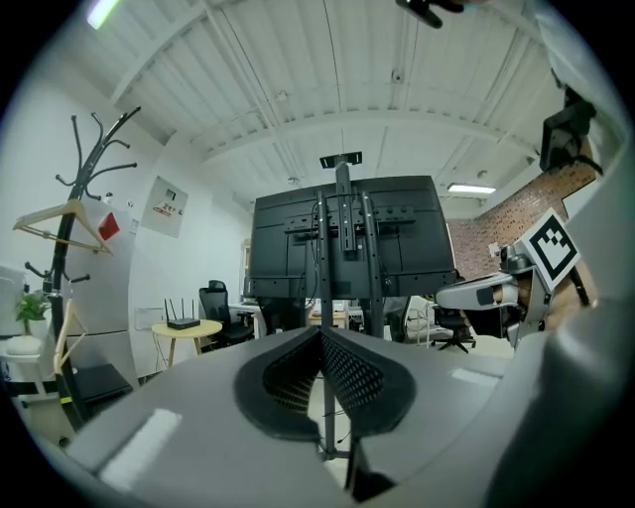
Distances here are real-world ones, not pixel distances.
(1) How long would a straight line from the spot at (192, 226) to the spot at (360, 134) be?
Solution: 2.45 m
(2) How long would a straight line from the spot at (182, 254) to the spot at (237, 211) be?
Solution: 1.58 m
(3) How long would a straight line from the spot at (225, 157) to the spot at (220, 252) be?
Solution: 1.45 m
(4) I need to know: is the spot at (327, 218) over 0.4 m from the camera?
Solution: yes
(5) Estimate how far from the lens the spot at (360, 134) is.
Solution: 1.58 m
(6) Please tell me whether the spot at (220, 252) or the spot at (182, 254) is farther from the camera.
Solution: the spot at (220, 252)
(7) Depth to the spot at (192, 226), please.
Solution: 1.57 m
